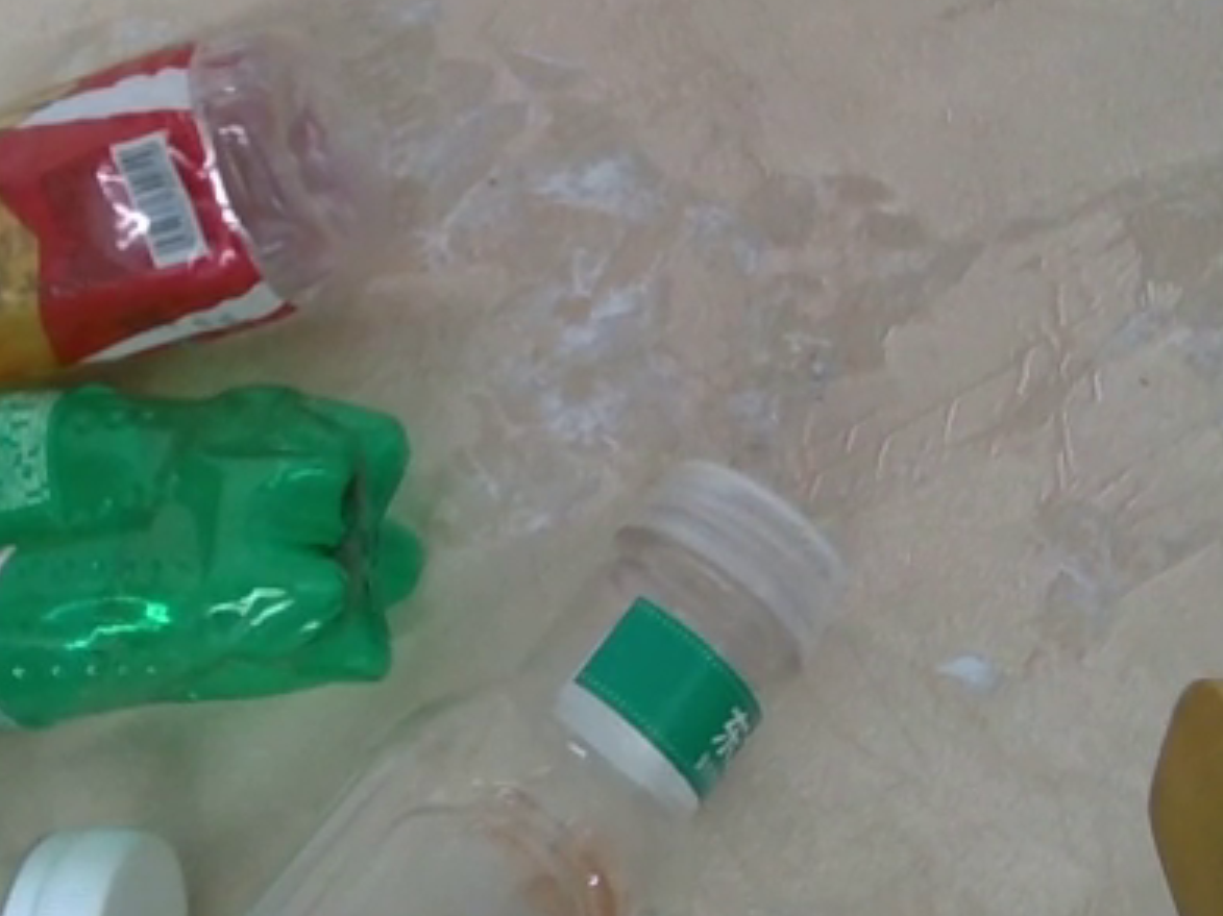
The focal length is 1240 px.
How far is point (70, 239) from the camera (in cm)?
23.9
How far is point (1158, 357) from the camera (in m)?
0.255
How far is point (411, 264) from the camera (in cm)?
29.0
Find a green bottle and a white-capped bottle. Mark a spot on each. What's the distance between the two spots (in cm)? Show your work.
Green bottle: at (73, 551), depth ≈ 22.6 cm
White-capped bottle: at (489, 895), depth ≈ 17.8 cm
Gap across the image ≈ 8.8 cm
Depth gap = 22.6 − 17.8 = 4.8 cm
Total distance = √(gap across the image² + depth gap²) = √(8.8² + 4.8²) = 10.0 cm
